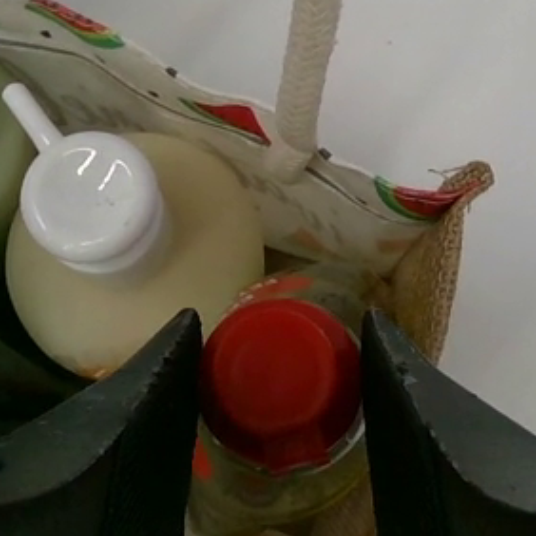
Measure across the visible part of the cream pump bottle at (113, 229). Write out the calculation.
Real size ~ 7.2 cm
Edges: (11, 231), (260, 228)
Size in the image = sqrt((260 - 11)**2 + (231 - 228)**2) = 249 px
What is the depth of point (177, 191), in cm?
21.3
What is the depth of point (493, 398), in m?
0.32
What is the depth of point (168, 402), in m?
0.10
